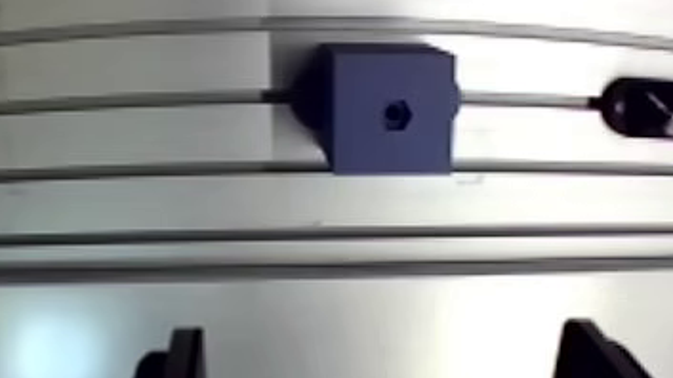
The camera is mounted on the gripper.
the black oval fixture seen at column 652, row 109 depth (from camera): 474 mm
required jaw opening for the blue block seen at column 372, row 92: 78 mm
